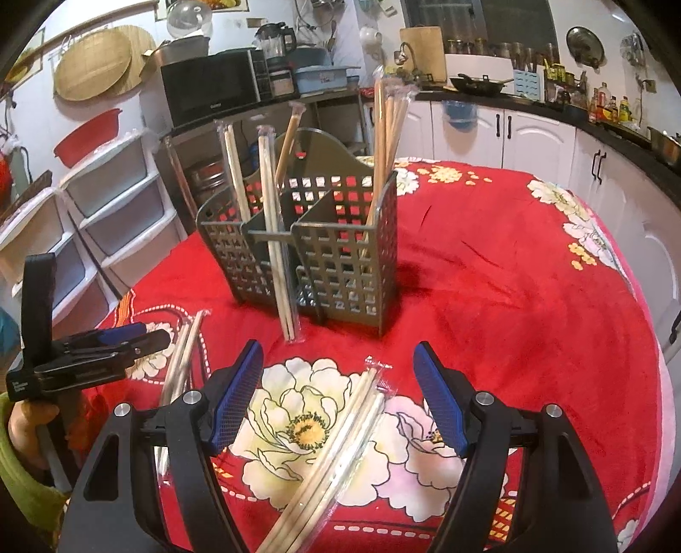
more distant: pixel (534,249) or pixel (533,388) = pixel (534,249)
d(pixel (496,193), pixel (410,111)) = 115.9 cm
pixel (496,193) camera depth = 37.3 cm
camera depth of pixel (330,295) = 22.0 cm
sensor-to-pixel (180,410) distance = 6.3 cm
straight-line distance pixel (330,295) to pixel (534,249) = 25.8 cm
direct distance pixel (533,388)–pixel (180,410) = 22.0 cm
